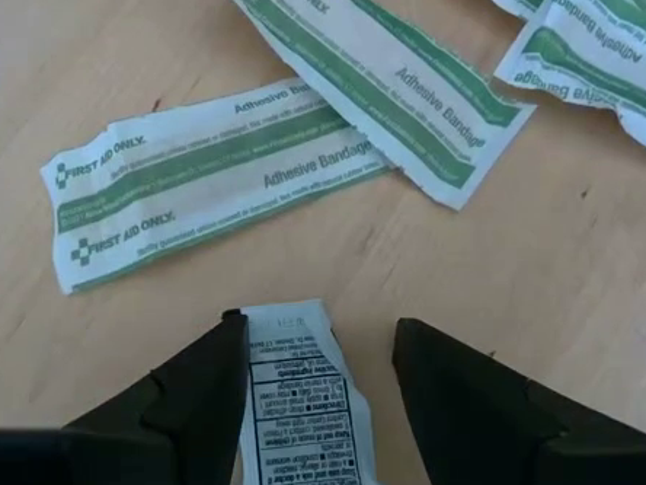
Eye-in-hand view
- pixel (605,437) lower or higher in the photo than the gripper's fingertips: lower
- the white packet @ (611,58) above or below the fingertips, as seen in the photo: above
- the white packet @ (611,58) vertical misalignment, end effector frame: up: 62 mm
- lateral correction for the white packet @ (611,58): right: 76 mm
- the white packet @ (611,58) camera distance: 116 mm
